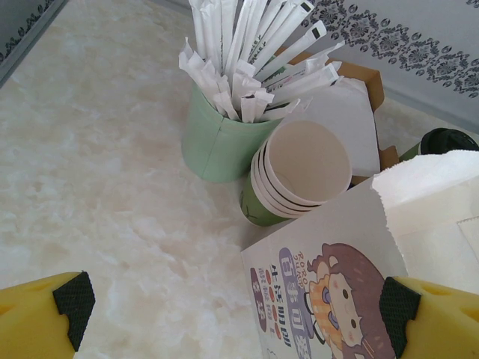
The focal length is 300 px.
If objects are stored in an array ordered by image column, with index 0 at the left, which gets index 0: the pale green cup at pixel x=220, y=145 or the black lid at pixel x=439, y=141? Answer: the pale green cup
To measure how far the black lid at pixel x=439, y=141 is from the gripper, holding the tape's zero end at the gripper, which way would the tape run as seen from the camera, right or left? Answer: right
